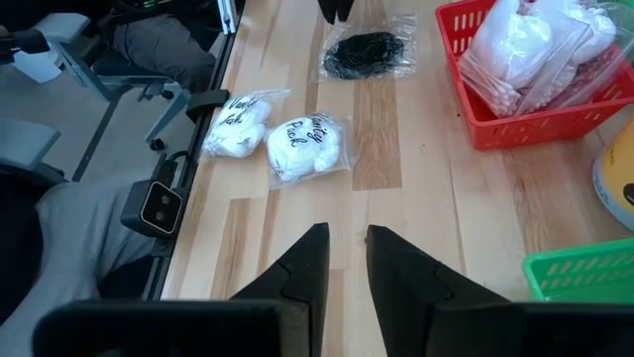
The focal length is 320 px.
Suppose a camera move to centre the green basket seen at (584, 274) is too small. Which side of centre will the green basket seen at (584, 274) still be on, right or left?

right

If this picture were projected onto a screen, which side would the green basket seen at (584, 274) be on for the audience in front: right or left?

right

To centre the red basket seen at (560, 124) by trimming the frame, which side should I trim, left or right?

left

